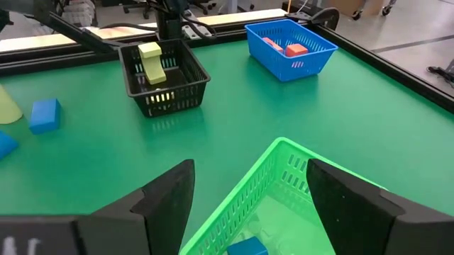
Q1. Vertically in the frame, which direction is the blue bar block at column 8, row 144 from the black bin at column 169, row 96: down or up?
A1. Down.

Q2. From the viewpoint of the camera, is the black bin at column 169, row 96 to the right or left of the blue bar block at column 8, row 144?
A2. Right.

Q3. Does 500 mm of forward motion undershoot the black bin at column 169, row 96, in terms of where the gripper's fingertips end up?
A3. No.

